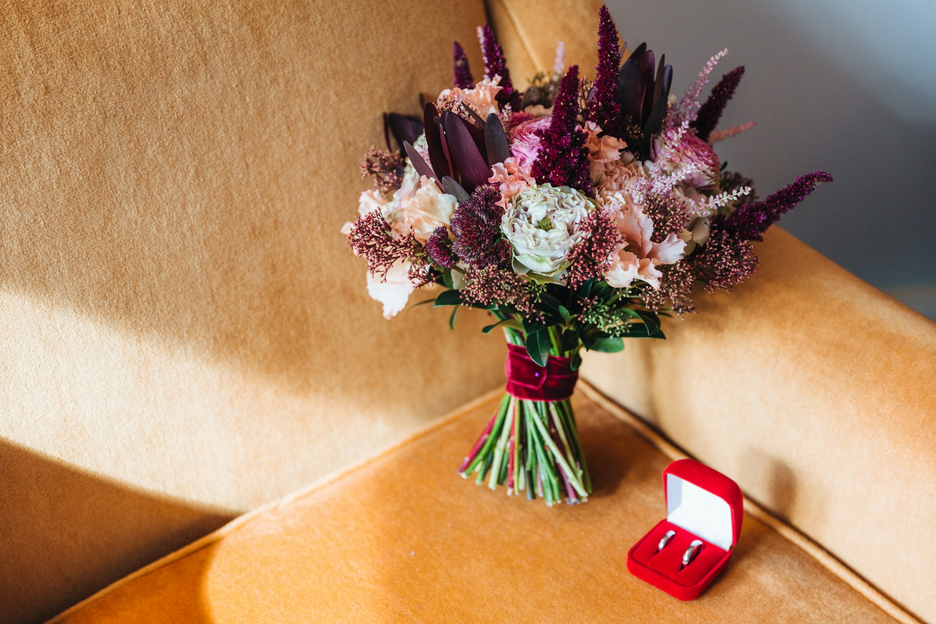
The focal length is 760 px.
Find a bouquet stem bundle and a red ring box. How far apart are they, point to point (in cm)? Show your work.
Bouquet stem bundle: pixel (531, 448), depth ~ 55.1 cm
Red ring box: pixel (691, 521), depth ~ 52.3 cm
Difference across the image ~ 11.6 cm
Depth difference = 55.1 - 52.3 = 2.8 cm
Total distance = sqrt(difference across the image**2 + depth difference**2) = sqrt(11.6**2 + 2.8**2) = 11.9 cm
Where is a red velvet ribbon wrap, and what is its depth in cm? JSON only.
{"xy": [538, 376], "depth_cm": 53.0}
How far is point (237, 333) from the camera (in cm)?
54.9
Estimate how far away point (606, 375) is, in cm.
66.7
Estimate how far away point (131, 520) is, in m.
0.534
